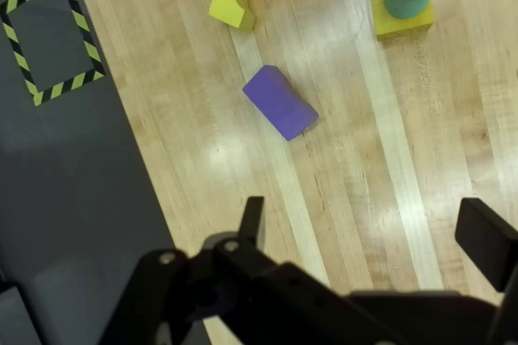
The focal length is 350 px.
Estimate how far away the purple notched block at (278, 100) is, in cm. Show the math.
Physical span ≈ 7.7 cm
Edge pixels: (255, 74), (304, 129)
Apparent span = √((304 − 255)² + (129 − 74)²) = 74 px
Depth = focal length × physical span / apparent span = 350 × 7.7 / 74 = 36.4 cm
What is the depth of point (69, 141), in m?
1.774
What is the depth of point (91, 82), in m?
1.647
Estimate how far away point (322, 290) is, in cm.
8.7
